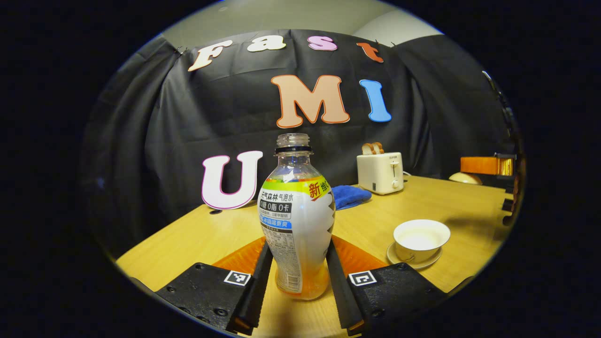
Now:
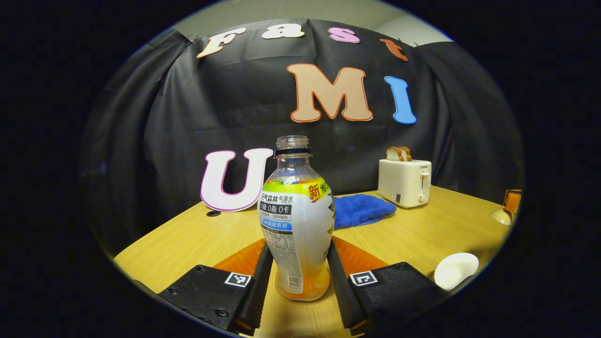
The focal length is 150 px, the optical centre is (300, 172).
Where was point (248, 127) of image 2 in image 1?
[240, 135]
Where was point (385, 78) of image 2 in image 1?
[360, 81]
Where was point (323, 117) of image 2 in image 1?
[305, 122]
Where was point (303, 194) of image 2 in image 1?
moved
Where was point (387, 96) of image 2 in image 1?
[362, 98]
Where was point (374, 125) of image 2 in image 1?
[351, 126]
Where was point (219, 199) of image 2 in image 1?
[218, 199]
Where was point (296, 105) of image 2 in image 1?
[280, 113]
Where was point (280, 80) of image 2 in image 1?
[265, 91]
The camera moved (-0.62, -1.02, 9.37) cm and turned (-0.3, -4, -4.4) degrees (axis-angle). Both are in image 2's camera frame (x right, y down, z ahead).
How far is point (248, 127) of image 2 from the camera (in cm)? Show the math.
Same point in image 1: (240, 135)
Lens distortion: too large to triangulate
Depth ≈ 56.8 cm
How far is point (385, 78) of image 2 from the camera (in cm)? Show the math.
Same point in image 1: (360, 81)
Lens distortion: too large to triangulate
Depth ≈ 53.4 cm
